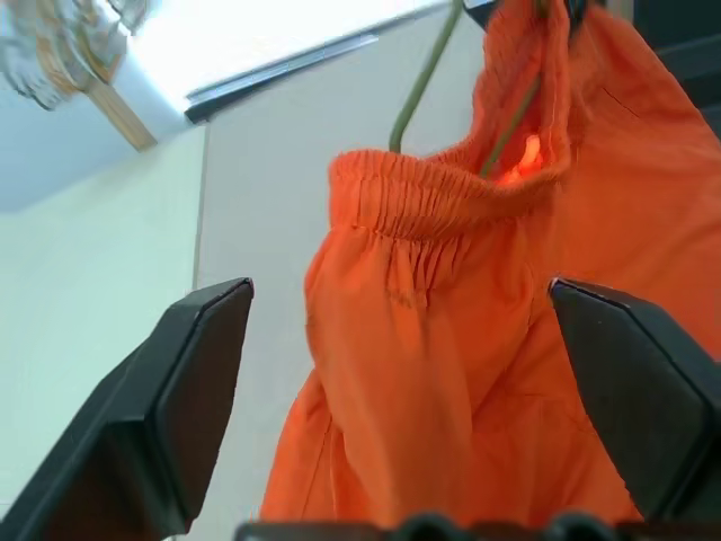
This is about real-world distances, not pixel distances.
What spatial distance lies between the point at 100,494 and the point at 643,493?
0.276 ft

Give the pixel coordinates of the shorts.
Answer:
[451, 337]

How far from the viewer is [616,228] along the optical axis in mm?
288

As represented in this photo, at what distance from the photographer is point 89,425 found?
6.0 cm

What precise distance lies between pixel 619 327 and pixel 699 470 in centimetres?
2.5

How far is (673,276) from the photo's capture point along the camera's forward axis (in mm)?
265

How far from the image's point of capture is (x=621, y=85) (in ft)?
1.018

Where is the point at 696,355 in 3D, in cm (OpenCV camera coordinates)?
(5.2, 1.4, 6.8)

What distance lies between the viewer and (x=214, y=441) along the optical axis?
79 millimetres

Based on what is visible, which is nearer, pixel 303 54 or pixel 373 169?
pixel 373 169

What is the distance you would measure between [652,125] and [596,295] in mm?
291

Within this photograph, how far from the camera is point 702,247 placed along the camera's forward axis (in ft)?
0.883

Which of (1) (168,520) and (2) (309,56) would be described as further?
(2) (309,56)

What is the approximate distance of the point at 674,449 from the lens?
0.066 meters

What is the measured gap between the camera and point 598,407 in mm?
87

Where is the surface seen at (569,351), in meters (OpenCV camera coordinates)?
(0.047, 0.019, 0.099)

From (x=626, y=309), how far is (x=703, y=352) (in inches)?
0.53

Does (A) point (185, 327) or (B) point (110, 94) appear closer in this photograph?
(A) point (185, 327)
